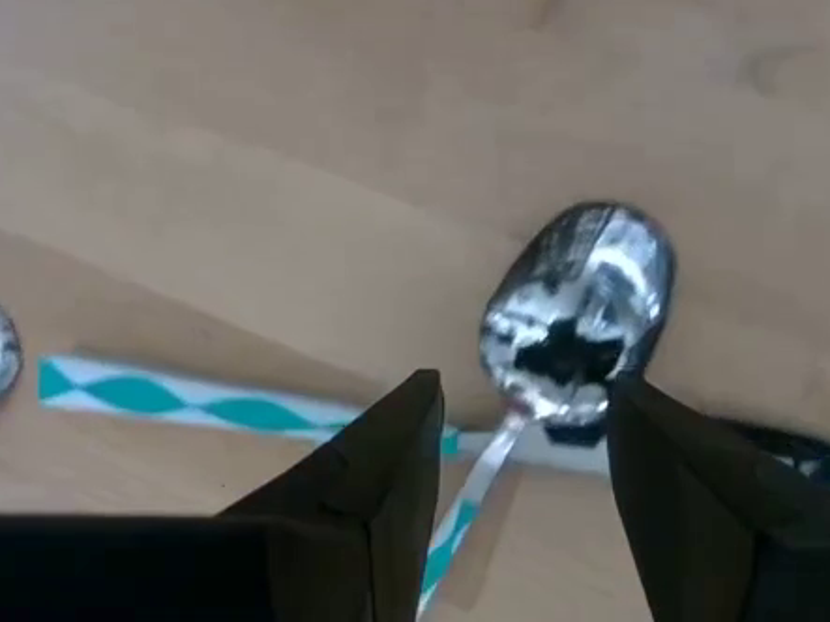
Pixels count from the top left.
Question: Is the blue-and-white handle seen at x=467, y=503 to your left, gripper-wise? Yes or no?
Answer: Yes

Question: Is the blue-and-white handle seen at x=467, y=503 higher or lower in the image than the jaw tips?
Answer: Lower

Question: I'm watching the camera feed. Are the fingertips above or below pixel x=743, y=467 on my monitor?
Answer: Above

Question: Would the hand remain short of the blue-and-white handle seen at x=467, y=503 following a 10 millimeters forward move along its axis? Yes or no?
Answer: Yes

